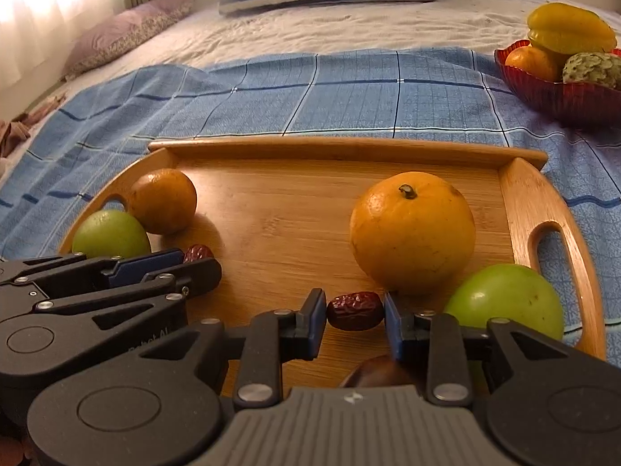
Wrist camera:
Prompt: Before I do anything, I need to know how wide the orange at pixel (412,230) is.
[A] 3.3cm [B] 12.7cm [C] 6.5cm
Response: [C] 6.5cm

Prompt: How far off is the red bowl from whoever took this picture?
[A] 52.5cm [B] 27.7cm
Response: [B] 27.7cm

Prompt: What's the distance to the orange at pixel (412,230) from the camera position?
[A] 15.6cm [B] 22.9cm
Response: [A] 15.6cm

